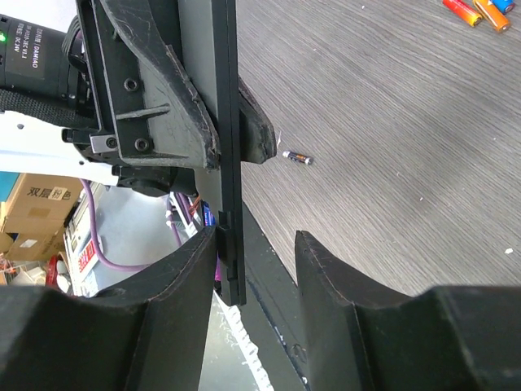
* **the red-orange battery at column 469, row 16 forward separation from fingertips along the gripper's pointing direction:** 9.1 inches.
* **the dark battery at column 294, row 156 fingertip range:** 10.5 inches.
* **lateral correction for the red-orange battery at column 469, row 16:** Right.
